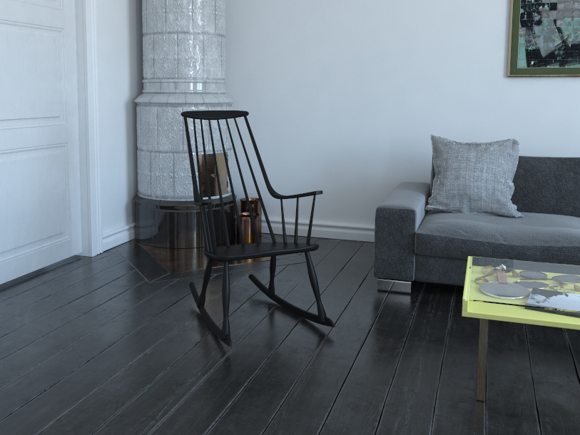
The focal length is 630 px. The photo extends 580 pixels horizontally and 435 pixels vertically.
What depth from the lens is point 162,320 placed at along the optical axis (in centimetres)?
310

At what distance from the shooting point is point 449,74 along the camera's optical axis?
4331 millimetres

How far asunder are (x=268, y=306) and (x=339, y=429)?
1.21m

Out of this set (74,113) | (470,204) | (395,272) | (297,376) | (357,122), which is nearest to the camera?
(297,376)

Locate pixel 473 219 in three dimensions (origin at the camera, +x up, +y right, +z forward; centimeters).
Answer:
(-1, 105, 363)

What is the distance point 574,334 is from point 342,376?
1211 mm

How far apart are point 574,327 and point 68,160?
309 centimetres

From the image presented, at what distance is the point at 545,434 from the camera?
2155 mm

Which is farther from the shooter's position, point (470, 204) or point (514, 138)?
point (514, 138)

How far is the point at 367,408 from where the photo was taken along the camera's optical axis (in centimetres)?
230

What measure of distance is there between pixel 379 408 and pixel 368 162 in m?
2.57

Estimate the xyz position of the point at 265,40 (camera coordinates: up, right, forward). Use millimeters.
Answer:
(1347, -189, 4677)

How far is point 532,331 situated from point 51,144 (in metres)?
2.90

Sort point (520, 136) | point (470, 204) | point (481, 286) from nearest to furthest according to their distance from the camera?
1. point (470, 204)
2. point (520, 136)
3. point (481, 286)

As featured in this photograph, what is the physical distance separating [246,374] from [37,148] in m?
2.05

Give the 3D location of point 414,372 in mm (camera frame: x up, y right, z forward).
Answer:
(-615, 495, 2587)

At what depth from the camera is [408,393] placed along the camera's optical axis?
2.41 m

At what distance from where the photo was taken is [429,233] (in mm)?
3417

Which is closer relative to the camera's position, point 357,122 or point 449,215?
point 449,215

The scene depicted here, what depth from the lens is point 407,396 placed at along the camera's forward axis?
2.39m

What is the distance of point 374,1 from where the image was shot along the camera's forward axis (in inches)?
173

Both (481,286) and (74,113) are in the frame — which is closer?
(74,113)

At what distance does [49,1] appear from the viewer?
145 inches
